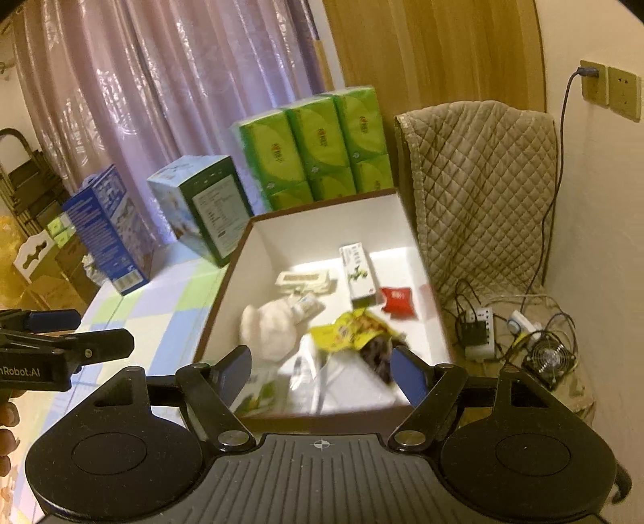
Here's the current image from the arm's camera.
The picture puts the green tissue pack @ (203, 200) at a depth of 532 mm.
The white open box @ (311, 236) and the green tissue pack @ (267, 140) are 179 mm apart.
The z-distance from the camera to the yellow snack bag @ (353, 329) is 373 mm.
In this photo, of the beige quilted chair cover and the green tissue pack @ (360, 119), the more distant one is the beige quilted chair cover.
